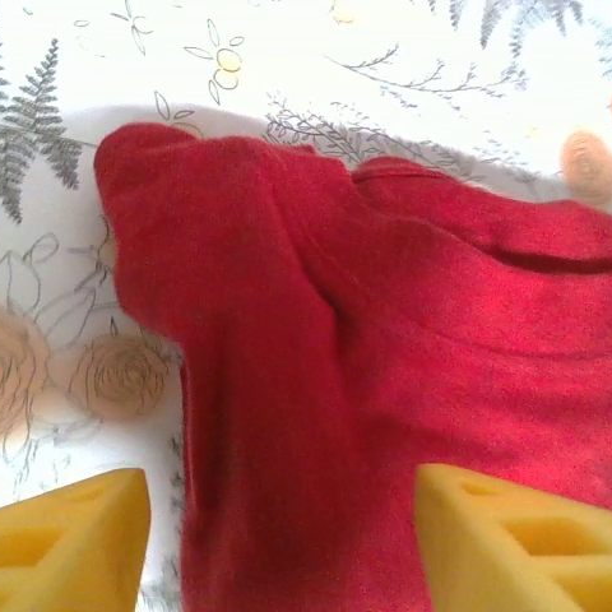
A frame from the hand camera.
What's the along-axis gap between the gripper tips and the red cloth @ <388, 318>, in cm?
4.1 cm
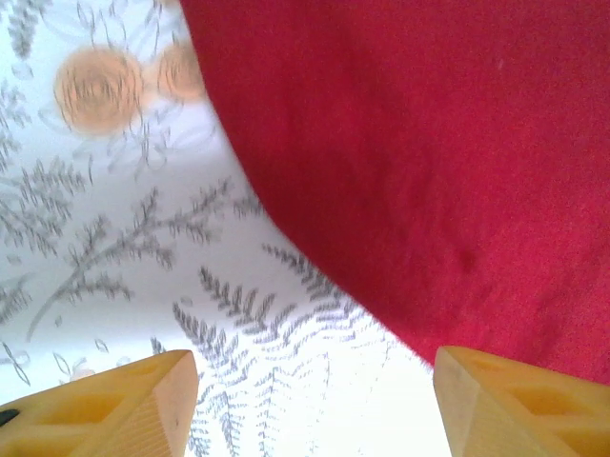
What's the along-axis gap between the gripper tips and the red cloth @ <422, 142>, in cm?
8.5 cm
